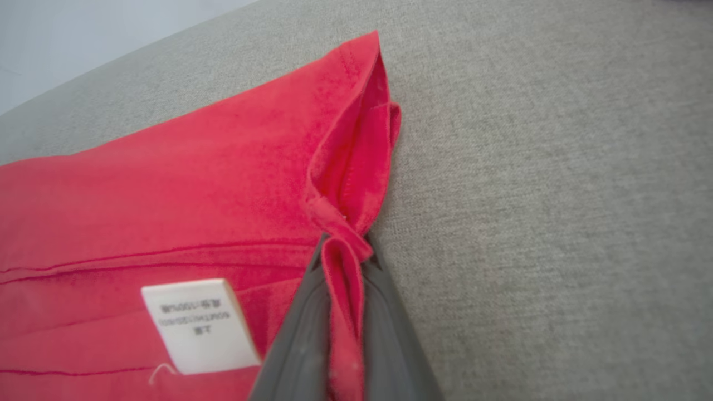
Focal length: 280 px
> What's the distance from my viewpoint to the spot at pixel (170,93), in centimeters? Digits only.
18.3
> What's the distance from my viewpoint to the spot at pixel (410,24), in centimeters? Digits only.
15.3
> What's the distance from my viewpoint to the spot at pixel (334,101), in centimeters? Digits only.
12.9
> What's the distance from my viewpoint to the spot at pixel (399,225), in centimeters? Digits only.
9.8
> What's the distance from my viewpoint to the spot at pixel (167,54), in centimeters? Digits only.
23.5
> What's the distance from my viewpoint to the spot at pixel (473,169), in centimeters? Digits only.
10.0
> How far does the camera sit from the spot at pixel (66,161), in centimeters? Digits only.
16.0
